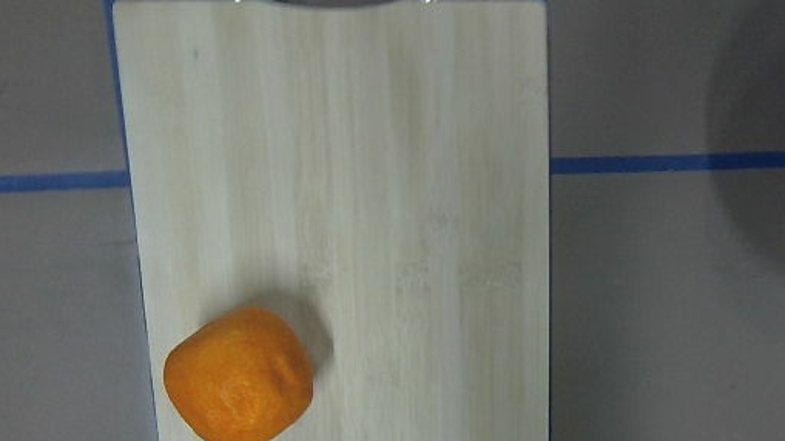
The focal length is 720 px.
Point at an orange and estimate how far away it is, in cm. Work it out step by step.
Position in the image: (239, 377)
Edges: (184, 418), (298, 342)
Span in the image = √((298 − 184)² + (418 − 342)²) = 137 px
Physical span ≈ 6.5 cm
Distance from the camera = focal length × physical span / span in the image = 720 × 6.5 / 137 = 34.2 cm
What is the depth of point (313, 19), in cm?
35.0
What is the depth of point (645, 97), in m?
0.38
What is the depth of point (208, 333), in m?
0.35
